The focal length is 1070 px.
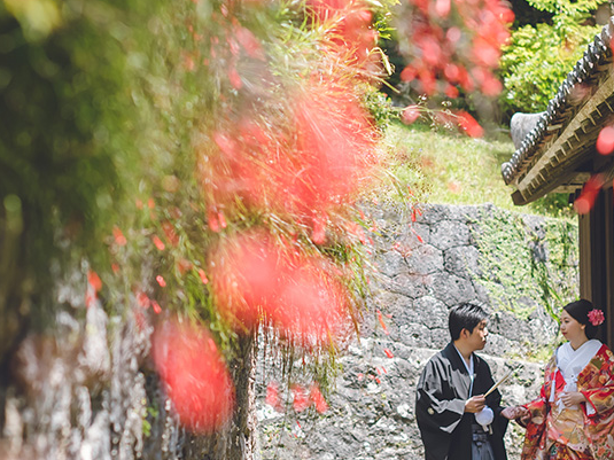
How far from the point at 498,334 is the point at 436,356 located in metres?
4.88

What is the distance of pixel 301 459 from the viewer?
11369 mm

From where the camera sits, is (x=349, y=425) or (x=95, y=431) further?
(x=349, y=425)

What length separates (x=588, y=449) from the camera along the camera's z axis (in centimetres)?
768

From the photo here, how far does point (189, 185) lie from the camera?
226 centimetres

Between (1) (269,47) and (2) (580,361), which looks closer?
(1) (269,47)

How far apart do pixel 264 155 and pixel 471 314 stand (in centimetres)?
533

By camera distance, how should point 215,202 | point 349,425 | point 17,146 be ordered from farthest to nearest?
point 349,425, point 215,202, point 17,146

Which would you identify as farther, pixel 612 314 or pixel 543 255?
pixel 543 255

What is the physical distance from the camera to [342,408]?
11.5 metres

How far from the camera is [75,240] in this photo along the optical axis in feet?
5.74

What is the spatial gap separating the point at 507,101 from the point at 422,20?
1373cm

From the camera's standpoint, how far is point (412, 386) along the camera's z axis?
11709 millimetres

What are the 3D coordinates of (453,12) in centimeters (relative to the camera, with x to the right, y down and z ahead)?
(51, -75, 367)

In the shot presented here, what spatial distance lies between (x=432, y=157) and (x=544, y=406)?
33.2 feet

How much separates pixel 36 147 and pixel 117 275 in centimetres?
49

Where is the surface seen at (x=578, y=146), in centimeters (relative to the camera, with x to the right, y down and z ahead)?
(199, -61, 779)

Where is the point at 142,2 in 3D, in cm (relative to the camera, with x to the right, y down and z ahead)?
(-23, -32, 149)

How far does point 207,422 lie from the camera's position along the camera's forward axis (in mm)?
4037

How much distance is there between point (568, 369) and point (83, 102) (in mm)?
6751

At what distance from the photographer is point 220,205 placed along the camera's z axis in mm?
2920

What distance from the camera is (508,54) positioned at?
17.4 meters

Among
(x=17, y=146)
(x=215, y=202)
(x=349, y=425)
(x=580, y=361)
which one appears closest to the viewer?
(x=17, y=146)
